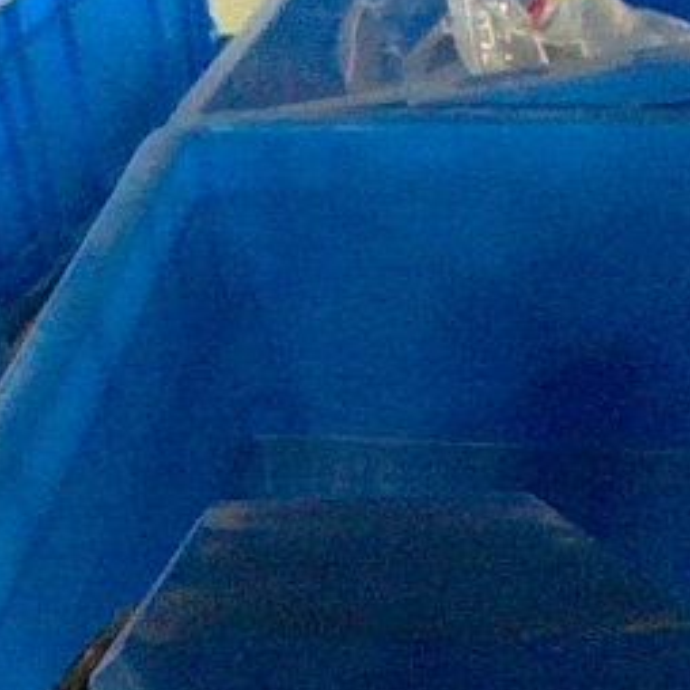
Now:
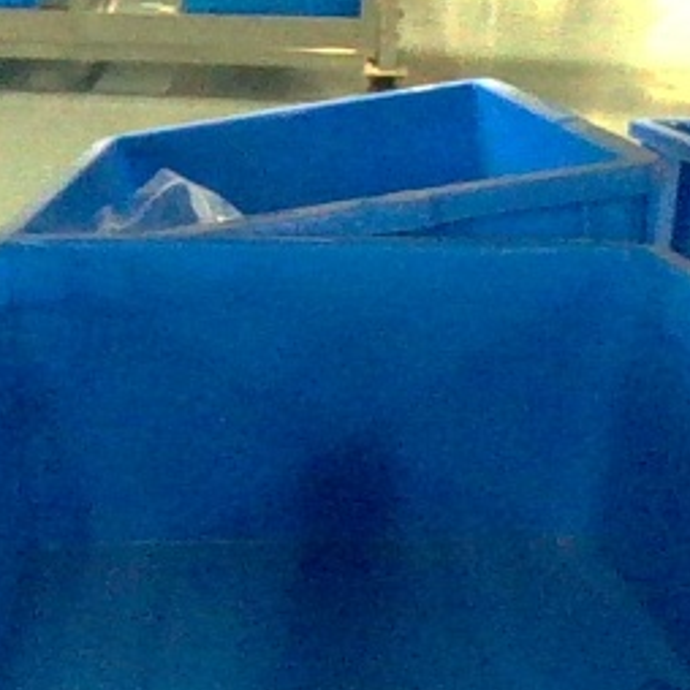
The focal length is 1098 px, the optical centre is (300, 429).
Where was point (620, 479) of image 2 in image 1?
out of view
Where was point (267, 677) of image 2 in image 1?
hidden
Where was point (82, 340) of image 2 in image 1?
[292, 232]
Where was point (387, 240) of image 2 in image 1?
[665, 111]
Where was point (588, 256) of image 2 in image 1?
out of view
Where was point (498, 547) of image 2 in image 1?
out of view
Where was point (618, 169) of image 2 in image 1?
out of view
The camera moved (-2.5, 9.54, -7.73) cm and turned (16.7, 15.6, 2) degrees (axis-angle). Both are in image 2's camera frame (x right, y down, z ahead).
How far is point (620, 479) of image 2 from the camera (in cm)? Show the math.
Same point in image 1: out of view, so can't triangulate
Depth ≈ 53.0 cm
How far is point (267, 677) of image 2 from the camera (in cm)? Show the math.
Same point in image 1: hidden, so can't triangulate
Depth ≈ 46.9 cm
